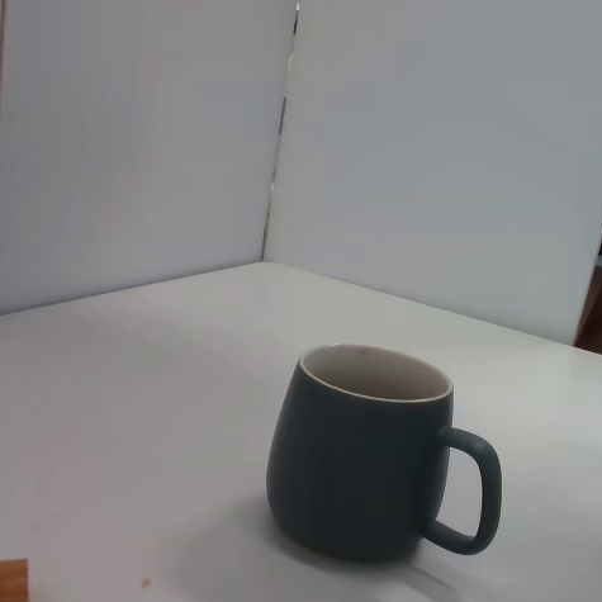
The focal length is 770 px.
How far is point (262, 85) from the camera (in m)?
0.867
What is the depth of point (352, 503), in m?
0.367
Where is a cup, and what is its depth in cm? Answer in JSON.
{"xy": [364, 436], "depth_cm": 35.9}
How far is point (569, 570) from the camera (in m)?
0.412
